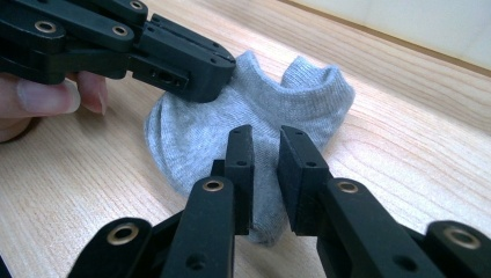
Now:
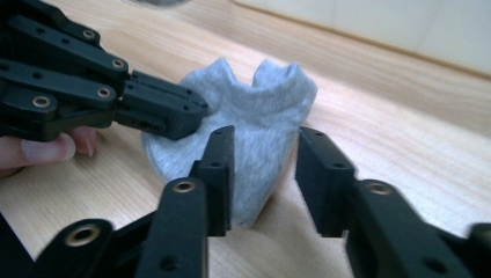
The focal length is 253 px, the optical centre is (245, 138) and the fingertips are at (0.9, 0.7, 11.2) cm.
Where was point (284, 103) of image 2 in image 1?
[316, 112]
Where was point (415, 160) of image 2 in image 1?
[459, 180]
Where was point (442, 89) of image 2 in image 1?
[488, 102]
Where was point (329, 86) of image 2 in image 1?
[359, 87]
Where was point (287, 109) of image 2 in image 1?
[318, 118]
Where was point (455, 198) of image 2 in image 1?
out of view
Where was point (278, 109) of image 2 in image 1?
[308, 117]
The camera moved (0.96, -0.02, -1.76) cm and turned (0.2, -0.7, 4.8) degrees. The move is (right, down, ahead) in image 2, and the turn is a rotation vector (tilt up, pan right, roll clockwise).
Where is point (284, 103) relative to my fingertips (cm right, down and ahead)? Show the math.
Same point in image 1: (316, 112)
Lens distortion: small
Corrected for the turn = (316, 112) rotated by (-0.2, 0.7, -4.8) degrees = (317, 107)
Shift in x = 317 - 284 = 33 px
Pixels from centre = 317 - 245 = 72 px
Depth = (focal length × move right - pixels from centre × move ahead) / shift = (253 × 0.96 - 72 × (-1.76)) / 33 = (242.88 - (-126.72)) / 33 = 369.6 / 33 = 11.2 cm
Right of the camera = (x - centre x) × depth / focal length = (284 - 245) × 11.2 / 253 = 1.7 cm
Down from the camera = (y - centre y) × depth / focal length = (103 - 138) × 11.2 / 253 = -1.5 cm
From the fingertips = (right, down, depth) - fingertips = (1.7, -1.5, 11.2) - (0.9, 0.7, 11.2) = (0.8, -2.2, 0.0) cm
Between the fingers? no
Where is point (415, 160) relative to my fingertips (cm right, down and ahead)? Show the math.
Same point in image 1: (459, 180)
Lens distortion: small
Corrected for the turn = (459, 180) rotated by (-0.2, 0.7, -4.8) degrees = (467, 163)
Shift in x = 467 - 415 = 52 px
Pixels from centre = 467 - 245 = 222 px
Depth = (focal length × move right - pixels from centre × move ahead) / shift = (253 × 0.96 - 222 × (-1.76)) / 52 = (242.88 - (-390.72)) / 52 = 633.6 / 52 = 12.2 cm
Right of the camera = (x - centre x) × depth / focal length = (415 - 245) × 12.2 / 253 = 8.2 cm
Down from the camera = (y - centre y) × depth / focal length = (160 - 138) × 12.2 / 253 = 1.1 cm
From the fingertips = (right, down, depth) - fingertips = (8.2, 1.1, 12.2) - (0.9, 0.7, 11.2) = (7.3, 0.4, 1.0) cm
Between the fingers? no
